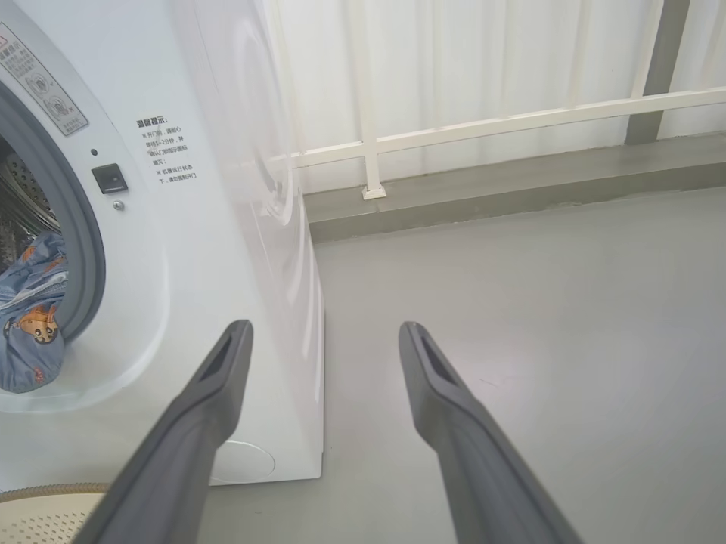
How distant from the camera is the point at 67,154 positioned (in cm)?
27.2

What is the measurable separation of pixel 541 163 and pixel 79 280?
1.39 m

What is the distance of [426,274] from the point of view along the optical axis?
3.185ft

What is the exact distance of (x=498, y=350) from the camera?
0.72 m

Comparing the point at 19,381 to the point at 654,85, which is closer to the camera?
the point at 19,381

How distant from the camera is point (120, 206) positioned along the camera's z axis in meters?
0.29

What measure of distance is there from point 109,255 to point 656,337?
867 millimetres

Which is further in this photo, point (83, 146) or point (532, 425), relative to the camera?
point (532, 425)

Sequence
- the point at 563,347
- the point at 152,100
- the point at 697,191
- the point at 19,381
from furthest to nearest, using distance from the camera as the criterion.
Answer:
1. the point at 697,191
2. the point at 563,347
3. the point at 19,381
4. the point at 152,100

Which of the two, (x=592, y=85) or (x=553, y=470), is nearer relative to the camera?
(x=553, y=470)

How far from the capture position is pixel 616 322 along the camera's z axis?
75.9cm

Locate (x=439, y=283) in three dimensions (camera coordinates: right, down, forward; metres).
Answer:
(0.180, 0.031, 0.929)

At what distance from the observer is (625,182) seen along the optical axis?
1194 mm

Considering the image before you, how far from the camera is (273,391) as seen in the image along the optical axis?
0.40m

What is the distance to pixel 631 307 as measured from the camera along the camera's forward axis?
0.79 meters

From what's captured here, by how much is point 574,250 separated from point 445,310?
0.40 metres

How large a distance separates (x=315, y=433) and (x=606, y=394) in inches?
18.36

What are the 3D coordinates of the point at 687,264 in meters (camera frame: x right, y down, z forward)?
(0.711, -0.014, 0.894)

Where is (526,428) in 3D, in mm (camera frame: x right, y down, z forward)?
(246, 238, 576)

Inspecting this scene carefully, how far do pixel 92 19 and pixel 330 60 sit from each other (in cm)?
104.8

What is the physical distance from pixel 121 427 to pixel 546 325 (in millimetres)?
754

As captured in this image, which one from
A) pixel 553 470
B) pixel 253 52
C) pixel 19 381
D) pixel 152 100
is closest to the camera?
pixel 152 100

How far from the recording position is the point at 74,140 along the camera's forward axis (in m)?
0.27
